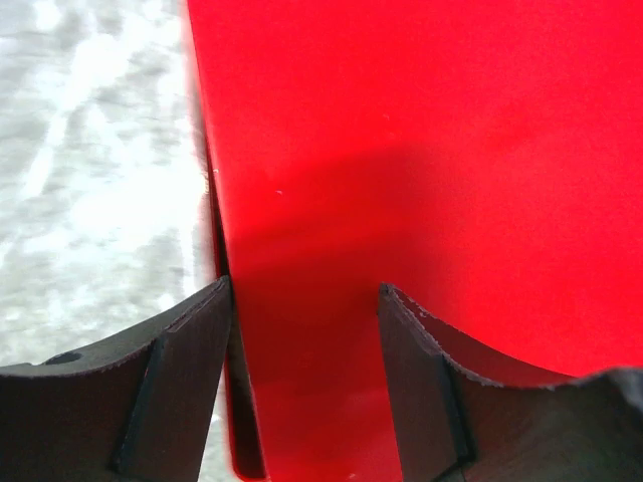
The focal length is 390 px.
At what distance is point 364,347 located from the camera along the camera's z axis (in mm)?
160

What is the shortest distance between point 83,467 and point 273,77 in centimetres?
13.6

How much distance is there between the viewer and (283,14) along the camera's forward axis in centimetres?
15.1

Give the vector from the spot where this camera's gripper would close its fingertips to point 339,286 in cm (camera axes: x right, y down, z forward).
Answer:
(1.3, 0.0, 0.8)

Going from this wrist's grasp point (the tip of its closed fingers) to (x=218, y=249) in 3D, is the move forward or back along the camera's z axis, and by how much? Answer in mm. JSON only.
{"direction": "forward", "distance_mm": 66}

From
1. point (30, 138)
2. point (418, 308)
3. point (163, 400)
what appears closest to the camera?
point (163, 400)

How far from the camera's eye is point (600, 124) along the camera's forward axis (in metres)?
0.164

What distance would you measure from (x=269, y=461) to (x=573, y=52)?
20.9 centimetres

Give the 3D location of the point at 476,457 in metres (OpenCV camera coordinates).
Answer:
(0.025, 0.034, 0.063)

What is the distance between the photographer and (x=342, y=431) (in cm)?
16.3

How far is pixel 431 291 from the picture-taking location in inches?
6.34

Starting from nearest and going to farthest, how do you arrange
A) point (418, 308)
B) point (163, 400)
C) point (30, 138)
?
point (163, 400), point (418, 308), point (30, 138)

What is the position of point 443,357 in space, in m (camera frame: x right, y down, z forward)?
(0.025, 0.023, 0.079)

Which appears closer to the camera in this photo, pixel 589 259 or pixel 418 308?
pixel 418 308

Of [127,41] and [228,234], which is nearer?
[228,234]

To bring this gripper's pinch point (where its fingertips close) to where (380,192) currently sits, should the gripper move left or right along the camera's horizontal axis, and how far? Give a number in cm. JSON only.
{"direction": "right", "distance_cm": 3.0}

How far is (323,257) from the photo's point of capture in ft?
0.514

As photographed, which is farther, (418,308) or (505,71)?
(505,71)

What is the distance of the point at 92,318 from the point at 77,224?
5.2 cm

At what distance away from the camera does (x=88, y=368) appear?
0.068 m

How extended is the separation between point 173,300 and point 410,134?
152mm

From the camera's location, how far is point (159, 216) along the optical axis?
21.0 cm

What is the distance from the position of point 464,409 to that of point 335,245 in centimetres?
9.9

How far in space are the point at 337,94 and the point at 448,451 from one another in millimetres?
128

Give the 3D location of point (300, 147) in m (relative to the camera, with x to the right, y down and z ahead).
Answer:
(-0.008, -0.038, 0.154)

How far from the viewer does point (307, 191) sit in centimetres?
15.5

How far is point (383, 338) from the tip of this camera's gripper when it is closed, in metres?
0.034
